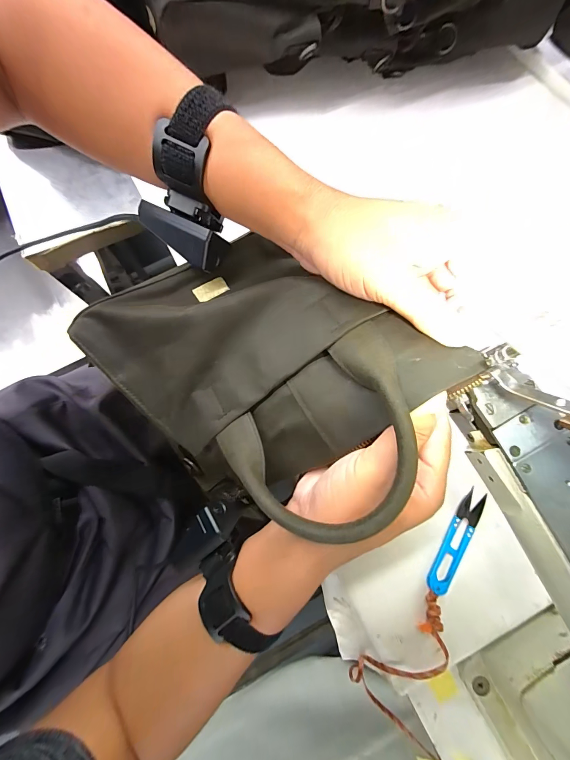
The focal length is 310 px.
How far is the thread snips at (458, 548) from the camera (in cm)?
29.1
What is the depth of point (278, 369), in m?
0.177
